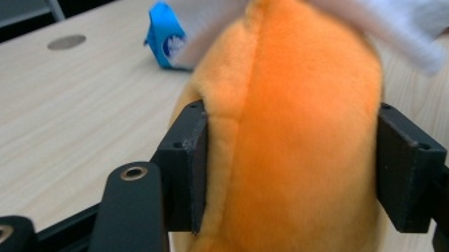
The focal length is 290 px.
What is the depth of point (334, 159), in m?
0.078
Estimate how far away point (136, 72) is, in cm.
34.1
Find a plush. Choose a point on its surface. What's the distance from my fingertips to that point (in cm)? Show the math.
Where the fingertips would meet: at (285, 119), depth ≈ 11.4 cm
Plush: at (285, 82), depth ≈ 10.1 cm
Forward = object depth - fingertip depth = 10.1 - 11.4 = -1.3 cm
Right of the fingertips ≈ -0.1 cm
Down from the fingertips ≈ -1.3 cm
Total distance = sqrt(forward^2 + right^2 + down^2) = sqrt((-1.3)^2 + (-0.1)^2 + (-1.3)^2) = 1.8 cm
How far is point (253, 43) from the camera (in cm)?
9.2
